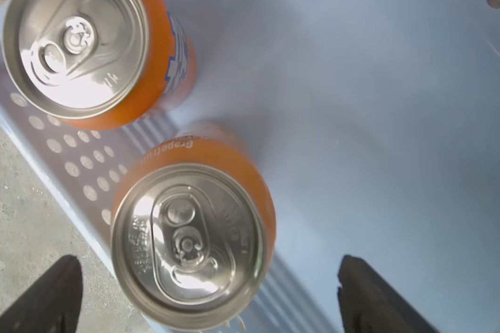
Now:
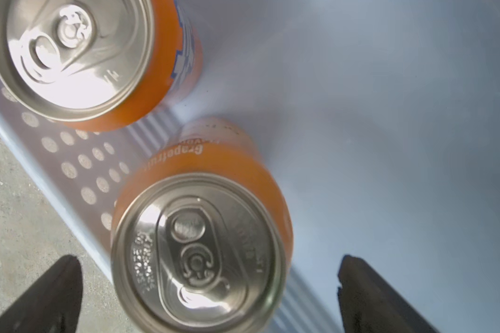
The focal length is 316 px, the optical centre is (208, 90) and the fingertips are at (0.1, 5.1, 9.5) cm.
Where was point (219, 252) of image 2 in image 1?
[207, 234]
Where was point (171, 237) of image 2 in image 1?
[165, 222]
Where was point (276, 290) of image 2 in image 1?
[259, 269]
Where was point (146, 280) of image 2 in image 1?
[142, 262]
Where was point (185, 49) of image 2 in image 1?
[177, 55]
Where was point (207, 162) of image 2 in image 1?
[197, 154]
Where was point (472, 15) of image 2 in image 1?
[448, 24]
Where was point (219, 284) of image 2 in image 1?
[207, 264]
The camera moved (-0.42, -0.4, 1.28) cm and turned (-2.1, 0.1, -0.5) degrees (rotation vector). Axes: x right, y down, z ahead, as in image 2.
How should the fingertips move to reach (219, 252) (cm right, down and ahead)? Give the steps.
In image 1: (207, 234)
Lens distortion: small
Corrected for the turn = (207, 234) rotated by (2.1, -0.1, 0.5) degrees = (205, 220)
Shift in y = 220 − 252 = -32 px
Pixels from centre = 220 − 90 = 130 px
Depth = (focal length × move down − pixels from centre × move ahead) ÷ shift = (316 × (-0.4) − 130 × 1.28) ÷ (-32) = (-126.4 − 166.4) ÷ (-32) = -292.8 ÷ (-32) = 9.2 cm
Right of the camera ≈ 0.3 cm
Down from the camera ≈ 4.3 cm
From the fingertips = (right, down, depth) − fingertips = (0.3, 4.3, 9.2) − (0.1, 5.1, 9.5) = (0.2, -0.8, -0.3) cm
Between the fingers? yes
